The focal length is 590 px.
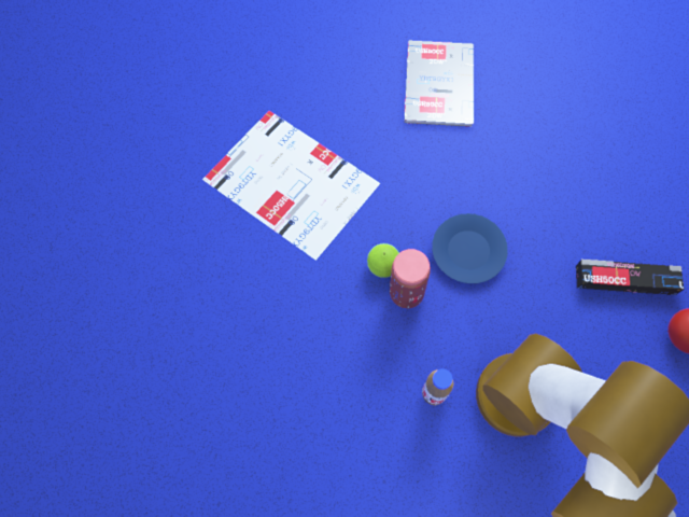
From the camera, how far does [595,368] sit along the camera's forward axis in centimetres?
105.2

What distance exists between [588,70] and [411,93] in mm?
405

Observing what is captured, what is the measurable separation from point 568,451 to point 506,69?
2.675 feet

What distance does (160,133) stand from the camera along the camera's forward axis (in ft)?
4.202

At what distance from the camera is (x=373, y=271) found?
1.108 meters

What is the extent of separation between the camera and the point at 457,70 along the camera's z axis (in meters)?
1.294

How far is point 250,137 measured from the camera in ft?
4.156

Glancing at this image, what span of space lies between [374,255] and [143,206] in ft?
1.587

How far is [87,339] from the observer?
112.1 centimetres

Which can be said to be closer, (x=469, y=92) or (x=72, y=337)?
(x=72, y=337)

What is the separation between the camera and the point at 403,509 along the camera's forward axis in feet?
3.228

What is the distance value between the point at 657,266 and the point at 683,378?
0.209 meters

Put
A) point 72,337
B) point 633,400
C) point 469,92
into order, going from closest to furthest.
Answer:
point 633,400 < point 72,337 < point 469,92

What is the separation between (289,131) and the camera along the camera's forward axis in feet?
4.159

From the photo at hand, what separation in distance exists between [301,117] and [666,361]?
2.854 feet

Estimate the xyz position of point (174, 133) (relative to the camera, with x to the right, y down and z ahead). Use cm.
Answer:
(-35.7, -26.6, 127.9)

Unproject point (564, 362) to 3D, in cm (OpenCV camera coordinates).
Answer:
(33.5, 15.8, 88.1)

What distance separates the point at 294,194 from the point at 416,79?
37.6 cm

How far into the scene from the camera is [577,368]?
88.5 centimetres

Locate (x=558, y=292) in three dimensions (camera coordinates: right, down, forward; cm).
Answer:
(40.9, 6.5, 110.8)

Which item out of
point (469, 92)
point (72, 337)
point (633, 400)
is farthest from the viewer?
point (469, 92)
